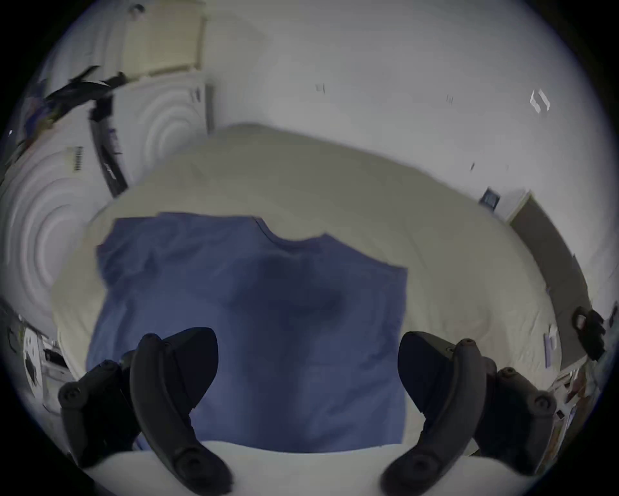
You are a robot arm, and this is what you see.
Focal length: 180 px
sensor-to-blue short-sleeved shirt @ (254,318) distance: 0.223 m
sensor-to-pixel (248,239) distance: 0.299 m
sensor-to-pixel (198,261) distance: 0.259 m
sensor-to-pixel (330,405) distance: 0.166 m
